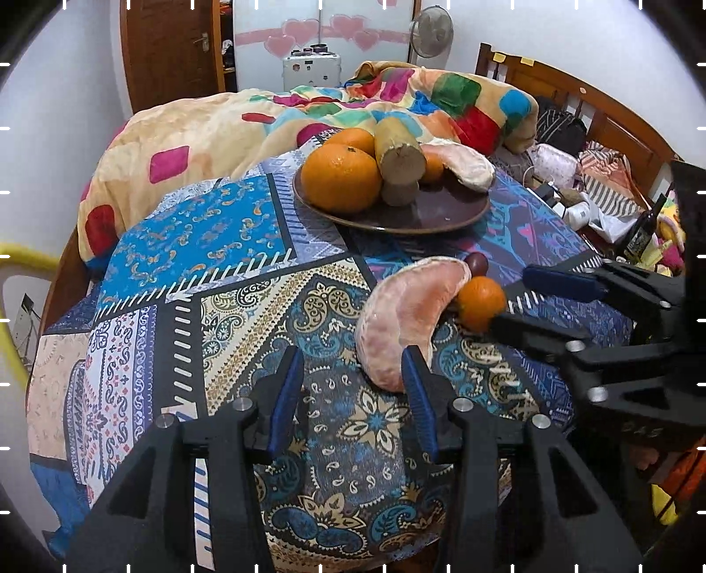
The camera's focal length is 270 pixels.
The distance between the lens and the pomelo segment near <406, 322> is 0.144 meters.
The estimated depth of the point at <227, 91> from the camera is 1.425 meters.
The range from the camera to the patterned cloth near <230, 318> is 0.166 meters.
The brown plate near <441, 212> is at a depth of 0.235 meters.
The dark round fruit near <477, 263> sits 0.182 meters from the camera.
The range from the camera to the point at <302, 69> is 1.245 meters.
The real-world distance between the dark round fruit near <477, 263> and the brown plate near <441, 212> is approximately 0.074 meters.
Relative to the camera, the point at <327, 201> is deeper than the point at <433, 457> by 0.135 meters.
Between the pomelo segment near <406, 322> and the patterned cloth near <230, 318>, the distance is 0.112 meters.
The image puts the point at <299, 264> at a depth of 0.199 meters.
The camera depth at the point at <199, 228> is 0.228 meters.
